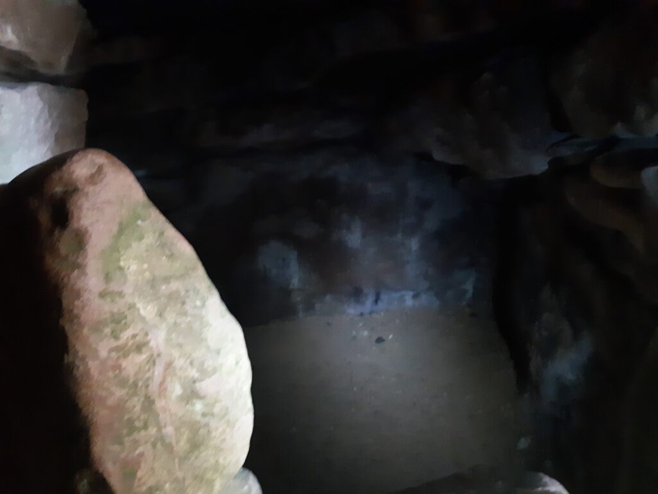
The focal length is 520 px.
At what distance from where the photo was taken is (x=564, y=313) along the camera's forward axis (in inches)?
48.4

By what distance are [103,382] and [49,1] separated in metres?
0.94

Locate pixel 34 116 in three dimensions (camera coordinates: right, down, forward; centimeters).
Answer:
(-64, -28, 114)

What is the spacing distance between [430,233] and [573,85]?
71cm

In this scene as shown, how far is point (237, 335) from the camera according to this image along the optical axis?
0.76m

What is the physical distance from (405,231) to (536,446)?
0.67m

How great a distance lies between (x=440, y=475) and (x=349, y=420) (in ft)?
0.88

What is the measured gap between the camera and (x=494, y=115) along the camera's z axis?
3.62 ft

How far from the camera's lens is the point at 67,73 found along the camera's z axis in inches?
48.6

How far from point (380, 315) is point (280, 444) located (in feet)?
1.65

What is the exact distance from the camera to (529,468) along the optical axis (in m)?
1.26

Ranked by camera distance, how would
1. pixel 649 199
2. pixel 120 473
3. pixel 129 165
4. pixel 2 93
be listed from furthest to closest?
pixel 129 165 → pixel 2 93 → pixel 649 199 → pixel 120 473

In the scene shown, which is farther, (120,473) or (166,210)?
(166,210)

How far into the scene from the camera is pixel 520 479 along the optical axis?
0.88 metres

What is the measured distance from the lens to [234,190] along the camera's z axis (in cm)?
153

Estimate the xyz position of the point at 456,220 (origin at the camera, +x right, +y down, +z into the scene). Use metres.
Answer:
(0.39, -0.08, 1.58)

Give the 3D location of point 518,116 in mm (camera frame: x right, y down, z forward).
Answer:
(389, -268, 1075)

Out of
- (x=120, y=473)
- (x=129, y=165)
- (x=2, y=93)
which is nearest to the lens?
(x=120, y=473)

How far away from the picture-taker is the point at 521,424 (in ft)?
4.43

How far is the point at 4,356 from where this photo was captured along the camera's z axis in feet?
2.06

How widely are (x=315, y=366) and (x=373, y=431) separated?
0.27 metres

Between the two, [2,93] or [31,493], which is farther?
[2,93]
